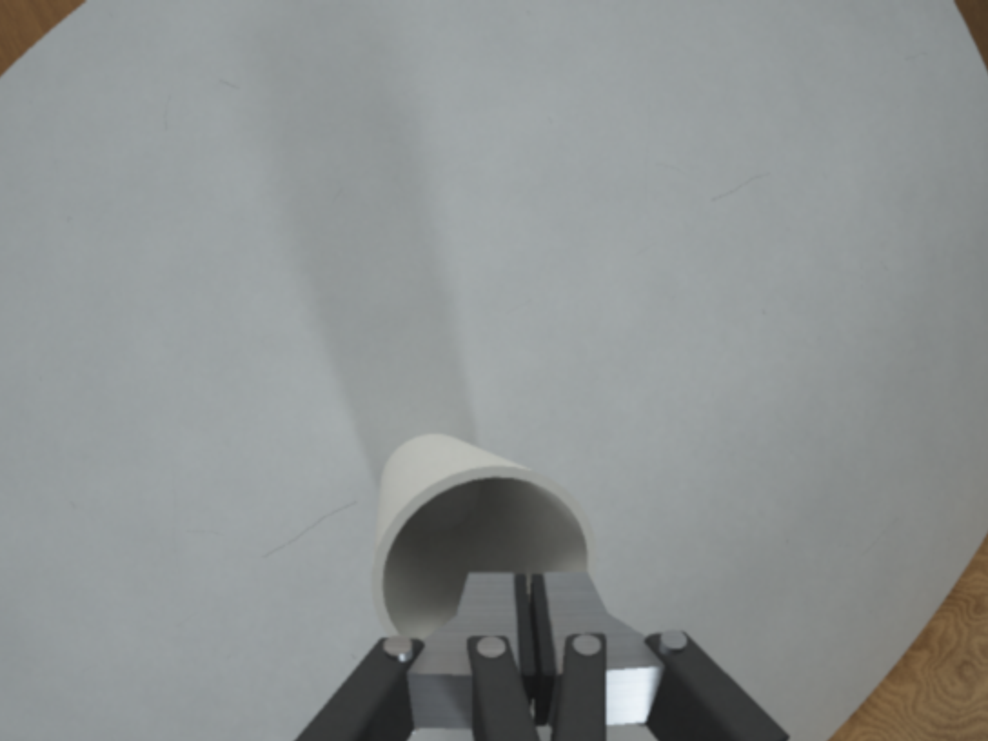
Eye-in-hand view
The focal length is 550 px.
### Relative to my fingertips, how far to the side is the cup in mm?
15 millimeters left.

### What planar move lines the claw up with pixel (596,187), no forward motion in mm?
43 millimeters right, then 77 millimeters up.

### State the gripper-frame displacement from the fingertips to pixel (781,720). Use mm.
226 millimeters right, then 270 millimeters down, then 127 millimeters forward.

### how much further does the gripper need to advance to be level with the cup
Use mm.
108 millimeters.

